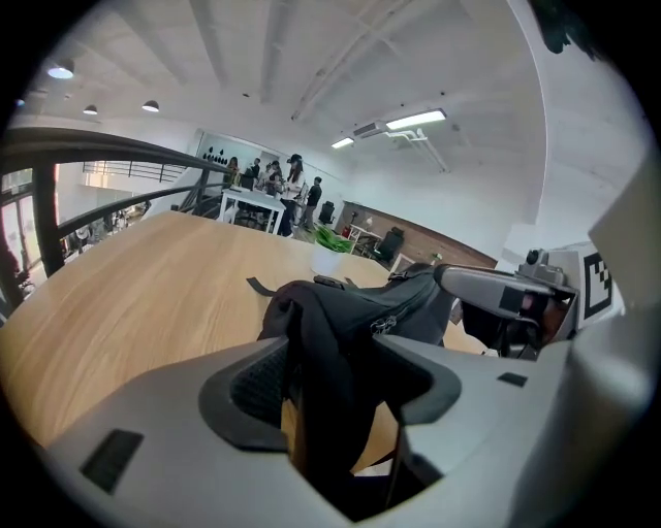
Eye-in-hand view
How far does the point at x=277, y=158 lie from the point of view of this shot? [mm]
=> I'd estimate 5047 millimetres.
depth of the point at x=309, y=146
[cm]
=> It's 478.7 centimetres away.
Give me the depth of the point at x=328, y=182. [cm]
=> Approximately 548.8 centimetres.
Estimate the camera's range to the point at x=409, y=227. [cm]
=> Depth: 344.5 centimetres.
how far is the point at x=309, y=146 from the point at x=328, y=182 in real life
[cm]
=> It comes to 146.8 centimetres.
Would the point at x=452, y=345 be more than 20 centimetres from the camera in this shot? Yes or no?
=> yes
